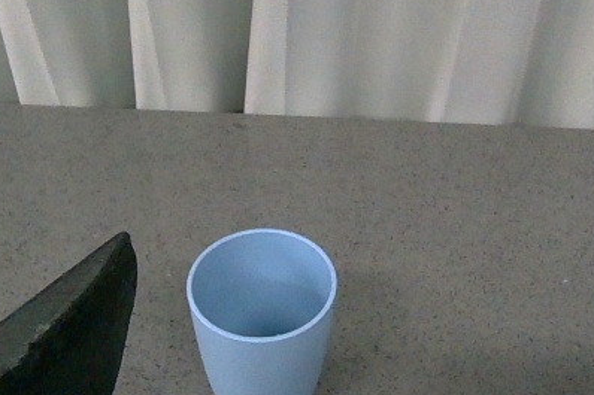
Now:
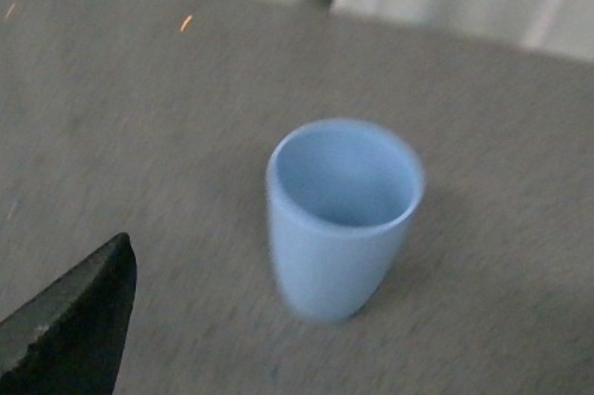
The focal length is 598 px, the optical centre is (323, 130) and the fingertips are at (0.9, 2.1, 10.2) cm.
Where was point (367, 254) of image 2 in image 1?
[299, 354]
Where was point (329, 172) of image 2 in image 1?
[246, 282]
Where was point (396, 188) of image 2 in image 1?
[314, 285]
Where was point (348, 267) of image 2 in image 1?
[283, 372]
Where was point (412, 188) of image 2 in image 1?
[330, 281]
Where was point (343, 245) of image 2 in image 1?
[274, 351]
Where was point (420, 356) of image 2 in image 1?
out of view
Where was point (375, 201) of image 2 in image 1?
[296, 302]
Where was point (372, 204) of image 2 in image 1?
[293, 305]
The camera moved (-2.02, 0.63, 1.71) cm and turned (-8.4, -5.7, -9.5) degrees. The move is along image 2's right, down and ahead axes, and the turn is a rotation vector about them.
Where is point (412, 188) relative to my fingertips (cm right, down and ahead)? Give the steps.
In image 1: (330, 281)
Lens distortion: small
Corrected for the turn = (330, 281) rotated by (8.4, 5.7, 9.5) degrees = (371, 195)
Shift in x = 371 − 412 = -41 px
Pixels from centre = 371 − 323 = 48 px
Depth = (focal length × move right − pixels from centre × move ahead) ÷ shift = (598 × (-2.02) − 48 × 1.71) ÷ (-41) = (-1207.96 − 82.08) ÷ (-41) = -1290.04 ÷ (-41) = 31.5 cm
Right of the camera = (x − centre x) × depth ÷ focal length = (412 − 323) × 31.5 ÷ 598 = 4.7 cm
Down from the camera = (y − centre y) × depth ÷ focal length = (188 − 130) × 31.5 ÷ 598 = 3.1 cm
Offset = (right, down, depth) − fingertips = (4.7, 3.1, 31.5) − (0.9, 2.1, 10.2) = (3.8, 1.0, 21.3) cm
Between the fingers? no
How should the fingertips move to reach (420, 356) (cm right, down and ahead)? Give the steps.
In image 1: out of view, so can't triangulate
Depth by eye ≈ 34.2 cm
Right of the camera = (x − centre x) × depth ÷ focal length = (420 − 323) × 34.2 ÷ 598 = 5.5 cm
Down from the camera = (y − centre y) × depth ÷ focal length = (356 − 130) × 34.2 ÷ 598 = 12.9 cm
Offset = (right, down, depth) − fingertips = (5.5, 12.9, 34.2) − (0.9, 2.1, 10.2) = (4.6, 10.8, 24.0) cm
Between the fingers? no
